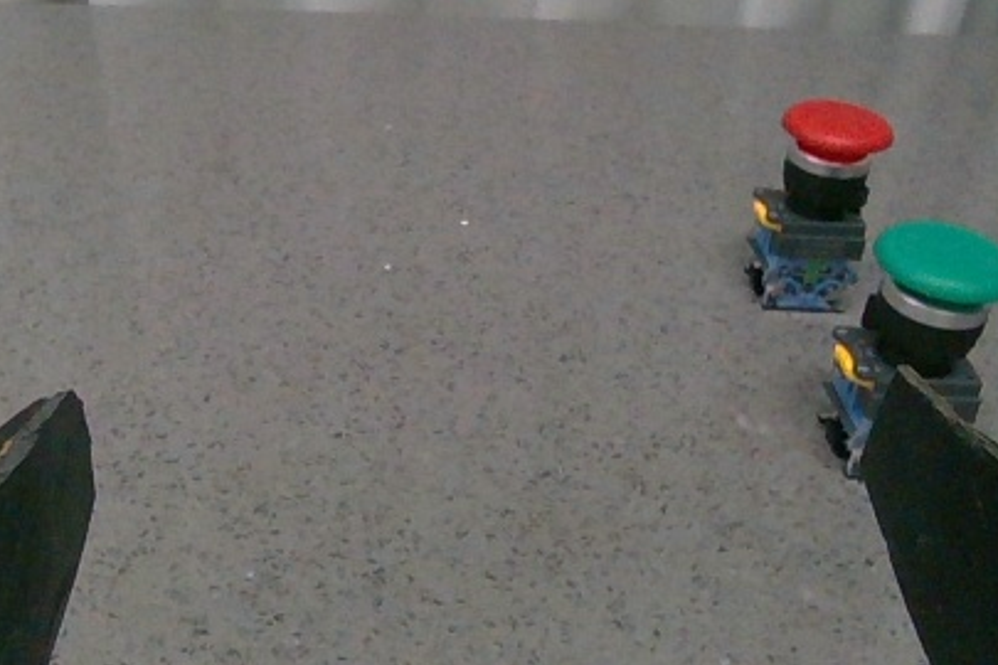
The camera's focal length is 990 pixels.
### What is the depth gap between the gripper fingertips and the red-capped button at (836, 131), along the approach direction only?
I'd say 237 mm.

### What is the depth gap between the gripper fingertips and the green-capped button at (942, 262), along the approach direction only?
I'd say 153 mm.

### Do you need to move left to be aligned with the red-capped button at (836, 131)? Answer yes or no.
No.

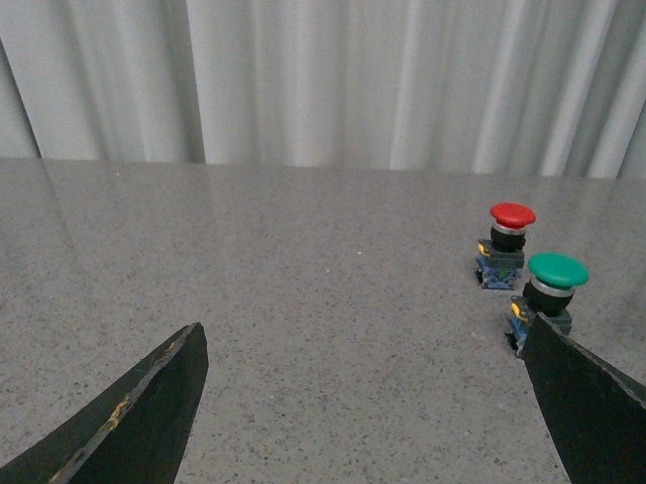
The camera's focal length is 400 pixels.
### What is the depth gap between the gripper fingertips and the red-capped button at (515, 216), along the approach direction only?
I'd say 237 mm.

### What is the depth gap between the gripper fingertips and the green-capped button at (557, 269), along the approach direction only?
I'd say 153 mm.

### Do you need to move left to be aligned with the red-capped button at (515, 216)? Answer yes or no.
No.

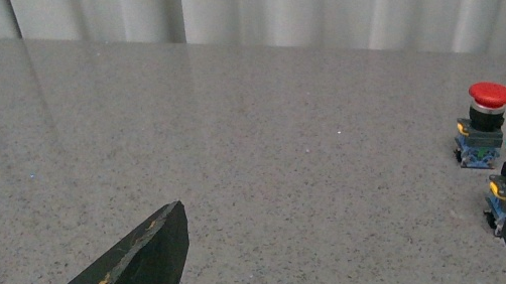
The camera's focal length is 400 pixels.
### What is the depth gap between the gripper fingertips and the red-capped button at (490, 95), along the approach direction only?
I'd say 239 mm.

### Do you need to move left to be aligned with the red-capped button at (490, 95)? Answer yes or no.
No.

